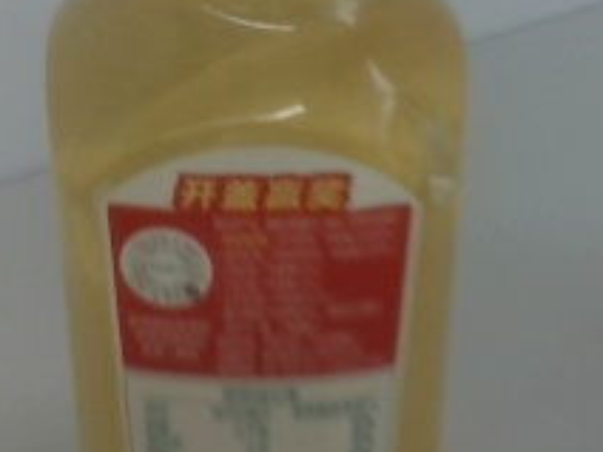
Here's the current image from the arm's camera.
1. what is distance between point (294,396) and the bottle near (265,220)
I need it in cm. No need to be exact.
3 centimeters.
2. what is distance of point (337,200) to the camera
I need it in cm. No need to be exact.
18 centimeters.
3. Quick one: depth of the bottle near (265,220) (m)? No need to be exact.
0.18 meters.
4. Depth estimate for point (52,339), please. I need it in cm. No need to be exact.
35 centimeters.
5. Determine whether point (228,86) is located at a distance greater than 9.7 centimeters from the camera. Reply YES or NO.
YES.
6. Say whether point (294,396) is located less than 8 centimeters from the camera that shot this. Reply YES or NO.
NO.
